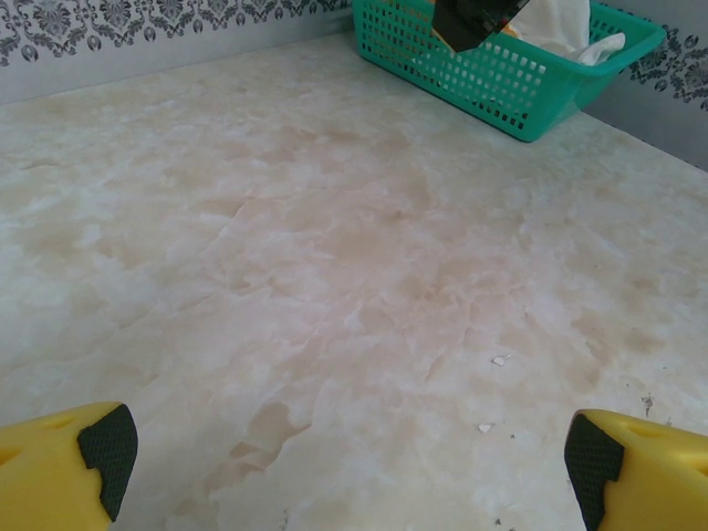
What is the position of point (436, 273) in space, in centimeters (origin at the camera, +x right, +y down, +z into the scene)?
(7.0, 0.4, 34.2)

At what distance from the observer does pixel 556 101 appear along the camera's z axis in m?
0.456

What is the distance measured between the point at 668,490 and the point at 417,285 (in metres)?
0.266

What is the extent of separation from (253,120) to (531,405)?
375 millimetres

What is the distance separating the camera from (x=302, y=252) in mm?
338

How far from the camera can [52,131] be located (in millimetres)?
401

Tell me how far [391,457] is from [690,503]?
19.4 centimetres

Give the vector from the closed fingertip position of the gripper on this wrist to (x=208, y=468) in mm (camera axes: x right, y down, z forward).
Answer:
(-73, 69, 131)

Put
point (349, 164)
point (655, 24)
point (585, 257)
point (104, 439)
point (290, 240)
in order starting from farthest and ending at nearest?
point (655, 24) → point (349, 164) → point (585, 257) → point (290, 240) → point (104, 439)

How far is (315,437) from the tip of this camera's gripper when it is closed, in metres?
0.162

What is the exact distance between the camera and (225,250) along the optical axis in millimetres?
329

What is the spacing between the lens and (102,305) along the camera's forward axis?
0.282 meters

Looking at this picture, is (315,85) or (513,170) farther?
(315,85)

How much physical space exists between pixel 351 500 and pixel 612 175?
45.3 cm

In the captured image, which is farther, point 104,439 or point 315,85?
point 315,85

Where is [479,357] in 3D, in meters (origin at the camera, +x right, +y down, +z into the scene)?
(0.090, 0.060, 0.294)

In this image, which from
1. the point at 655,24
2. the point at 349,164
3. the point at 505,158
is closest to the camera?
the point at 349,164

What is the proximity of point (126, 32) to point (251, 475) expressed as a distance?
46.5cm

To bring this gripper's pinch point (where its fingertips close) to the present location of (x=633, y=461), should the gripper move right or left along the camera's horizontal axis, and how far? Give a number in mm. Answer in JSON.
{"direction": "right", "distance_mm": 48}

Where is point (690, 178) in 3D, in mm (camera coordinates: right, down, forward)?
(403, -106, 504)

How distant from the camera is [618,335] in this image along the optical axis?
324 millimetres

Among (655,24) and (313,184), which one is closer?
(313,184)

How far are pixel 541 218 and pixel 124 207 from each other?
0.368 meters

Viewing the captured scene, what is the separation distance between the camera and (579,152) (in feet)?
1.672

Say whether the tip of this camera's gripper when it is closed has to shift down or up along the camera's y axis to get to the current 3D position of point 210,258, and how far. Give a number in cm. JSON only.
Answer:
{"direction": "up", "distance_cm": 4.2}

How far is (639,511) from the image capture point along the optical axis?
72 millimetres

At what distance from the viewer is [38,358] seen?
0.252 metres
